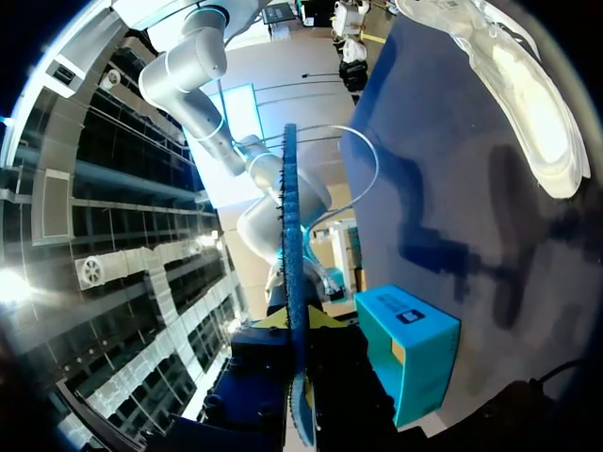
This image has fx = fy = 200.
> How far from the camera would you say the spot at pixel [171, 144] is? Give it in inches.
174.2 in.
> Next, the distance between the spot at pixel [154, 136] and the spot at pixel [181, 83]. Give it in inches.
217.5 in.
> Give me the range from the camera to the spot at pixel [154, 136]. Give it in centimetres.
378.1 cm.
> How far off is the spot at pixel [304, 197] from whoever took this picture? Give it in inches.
13.4 in.
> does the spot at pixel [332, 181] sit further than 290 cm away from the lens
Nope.
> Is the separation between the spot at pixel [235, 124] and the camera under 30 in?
Nope.
